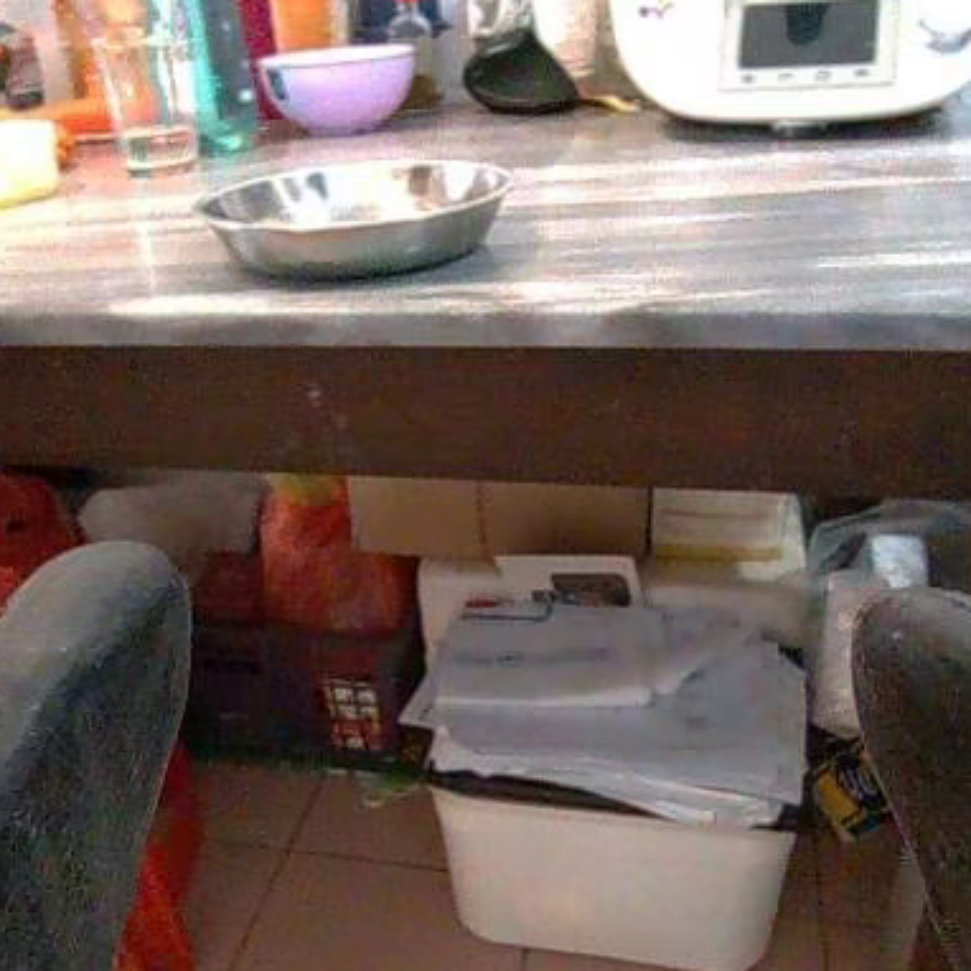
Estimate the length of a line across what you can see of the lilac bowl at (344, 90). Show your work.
Real size ≈ 12.4 cm
Endpoints: (269, 95), (411, 86)
Size in the image = √((411 − 269)² + (95 − 86)²) = 142 px
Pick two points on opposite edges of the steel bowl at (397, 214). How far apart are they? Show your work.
Real size ≈ 13.4 cm
Endpoints: (220, 236), (503, 202)
Size in the image = √((503 − 220)² + (236 − 202)²) = 285 px
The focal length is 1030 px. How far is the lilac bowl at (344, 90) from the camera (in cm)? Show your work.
Distance = focal length × real size / size in the image = 1030 × 12.4 / 142 = 89.9 cm
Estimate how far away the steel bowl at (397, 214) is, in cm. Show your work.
Distance = focal length × real size / size in the image = 1030 × 13.4 / 285 = 48.4 cm
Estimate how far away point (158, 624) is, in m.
0.090
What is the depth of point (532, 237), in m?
0.529
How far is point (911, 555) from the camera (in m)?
1.010
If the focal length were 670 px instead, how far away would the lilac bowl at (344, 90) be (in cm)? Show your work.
Distance = focal length × real size / size in the image = 670 × 12.4 / 142 = 58.5 cm
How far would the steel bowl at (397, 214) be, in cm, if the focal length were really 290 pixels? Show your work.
Distance = focal length × real size / size in the image = 290 × 13.4 / 285 = 13.6 cm
